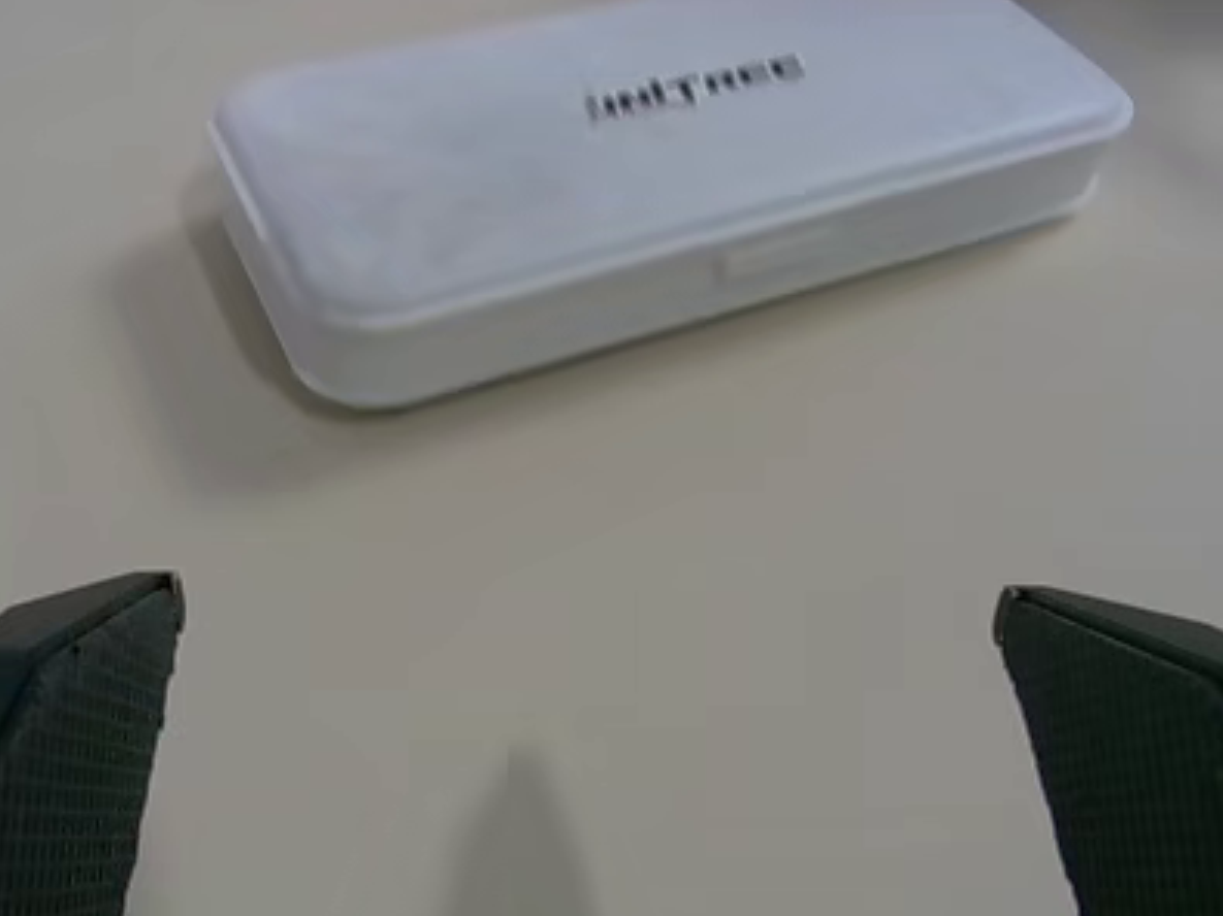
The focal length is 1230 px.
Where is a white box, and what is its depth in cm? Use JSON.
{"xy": [664, 156], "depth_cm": 22.1}
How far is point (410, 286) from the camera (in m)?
0.201
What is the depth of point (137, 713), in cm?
9.4
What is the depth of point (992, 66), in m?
0.242
